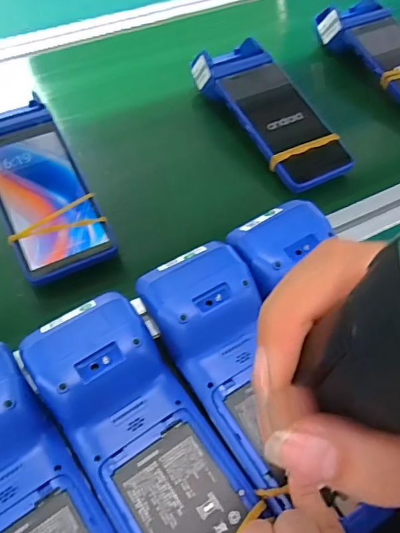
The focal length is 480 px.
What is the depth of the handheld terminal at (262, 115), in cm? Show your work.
Opposite edges: (205, 51), (323, 183)
Physical size ≈ 19.8 cm
Apparent size = √((323 − 205)² + (183 − 51)²) = 177 px
Depth = focal length × physical size / apparent size = 480 × 19.8 / 177 = 53.7 cm
